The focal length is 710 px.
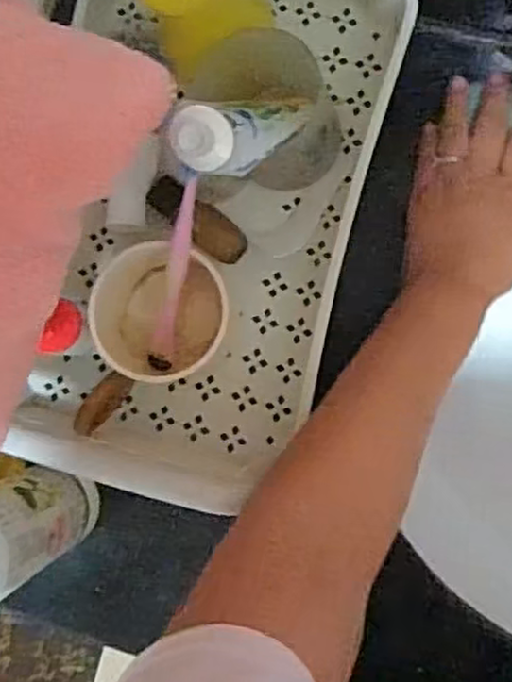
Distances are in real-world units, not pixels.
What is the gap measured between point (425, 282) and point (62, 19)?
317 millimetres

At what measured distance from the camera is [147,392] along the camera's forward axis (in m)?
0.512

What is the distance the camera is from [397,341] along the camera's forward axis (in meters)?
0.449

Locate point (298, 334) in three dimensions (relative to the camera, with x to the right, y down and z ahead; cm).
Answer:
(2.9, -0.6, 49.5)

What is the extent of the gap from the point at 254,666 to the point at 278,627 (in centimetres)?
8.6

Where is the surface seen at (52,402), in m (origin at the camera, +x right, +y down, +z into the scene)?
(-0.144, 0.042, 0.512)

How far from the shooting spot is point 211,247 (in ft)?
1.624

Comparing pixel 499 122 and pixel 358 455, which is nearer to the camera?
pixel 358 455

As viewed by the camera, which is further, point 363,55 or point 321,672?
point 363,55

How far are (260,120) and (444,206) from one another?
0.148m

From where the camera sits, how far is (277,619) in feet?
1.188

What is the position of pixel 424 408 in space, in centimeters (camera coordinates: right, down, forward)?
(10.3, 4.0, 43.5)

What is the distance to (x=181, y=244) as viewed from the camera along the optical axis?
42.0cm

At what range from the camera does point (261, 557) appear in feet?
1.223

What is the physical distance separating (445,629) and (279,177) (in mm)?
339

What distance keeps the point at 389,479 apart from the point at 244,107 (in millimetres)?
235

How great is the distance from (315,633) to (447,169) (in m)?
0.304

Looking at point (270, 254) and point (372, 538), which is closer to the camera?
point (372, 538)

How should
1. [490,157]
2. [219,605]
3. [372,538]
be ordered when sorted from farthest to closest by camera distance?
[490,157] > [372,538] > [219,605]

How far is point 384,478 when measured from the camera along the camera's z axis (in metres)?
0.413

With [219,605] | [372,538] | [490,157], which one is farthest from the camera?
[490,157]

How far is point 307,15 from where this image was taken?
0.489 meters

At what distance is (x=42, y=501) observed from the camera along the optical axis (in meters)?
0.465
